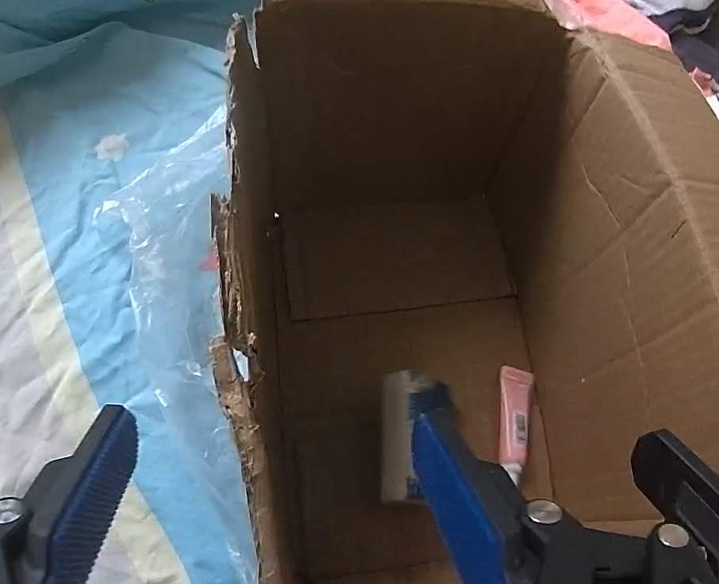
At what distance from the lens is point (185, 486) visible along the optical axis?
0.798 ft

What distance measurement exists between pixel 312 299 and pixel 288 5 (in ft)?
0.55

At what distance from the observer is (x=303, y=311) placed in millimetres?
287

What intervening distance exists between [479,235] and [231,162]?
22.3 centimetres

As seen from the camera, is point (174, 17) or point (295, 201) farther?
point (174, 17)

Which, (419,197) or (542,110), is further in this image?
(419,197)

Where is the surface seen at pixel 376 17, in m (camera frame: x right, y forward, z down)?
(0.012, 0.199, -0.125)

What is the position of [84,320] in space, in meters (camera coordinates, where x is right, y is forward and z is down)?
(-0.174, 0.277, 0.019)

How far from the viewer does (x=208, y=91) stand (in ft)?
1.20

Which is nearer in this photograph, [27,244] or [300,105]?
[300,105]

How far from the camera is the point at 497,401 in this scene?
0.28 m

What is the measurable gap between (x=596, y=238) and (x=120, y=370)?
0.901ft

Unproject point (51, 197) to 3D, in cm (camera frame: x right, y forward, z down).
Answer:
(-23.1, 31.3, -7.3)

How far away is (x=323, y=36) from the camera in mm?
203

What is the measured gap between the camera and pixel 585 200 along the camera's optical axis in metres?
0.23

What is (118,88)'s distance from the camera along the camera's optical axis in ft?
1.18

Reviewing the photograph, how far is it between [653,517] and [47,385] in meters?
0.34

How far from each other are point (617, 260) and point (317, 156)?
0.17 metres

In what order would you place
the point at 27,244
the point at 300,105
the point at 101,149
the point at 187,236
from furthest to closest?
1. the point at 101,149
2. the point at 27,244
3. the point at 187,236
4. the point at 300,105

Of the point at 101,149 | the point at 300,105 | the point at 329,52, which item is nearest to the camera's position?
the point at 329,52

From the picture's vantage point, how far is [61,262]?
292mm

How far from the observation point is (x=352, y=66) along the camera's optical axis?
0.726 ft

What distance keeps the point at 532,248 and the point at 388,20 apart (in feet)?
0.52
